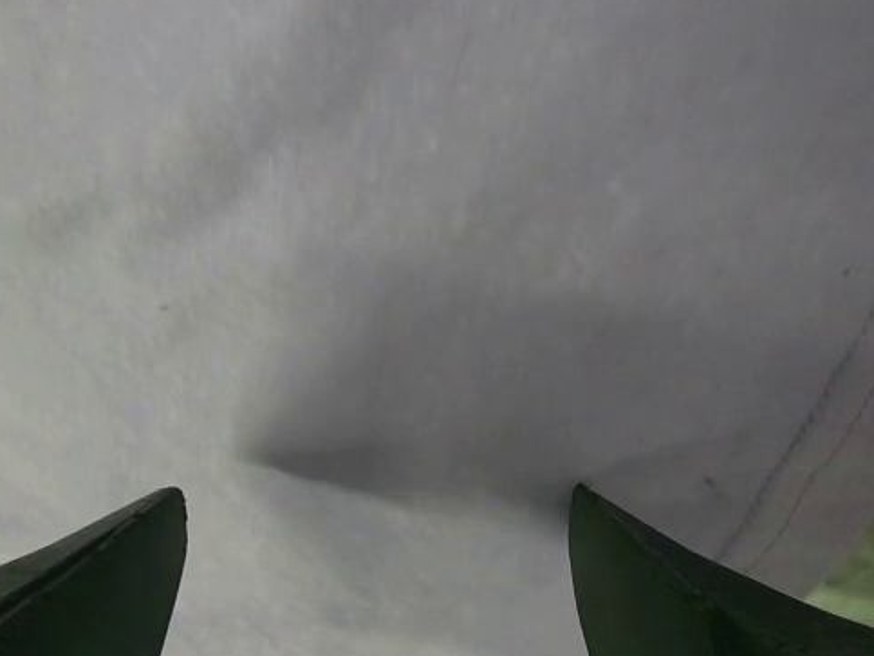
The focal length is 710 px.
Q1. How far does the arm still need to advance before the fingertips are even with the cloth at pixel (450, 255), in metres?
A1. roughly 0.024 m

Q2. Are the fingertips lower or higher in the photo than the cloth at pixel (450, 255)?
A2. lower

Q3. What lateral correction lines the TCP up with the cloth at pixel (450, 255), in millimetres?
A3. 14 mm right

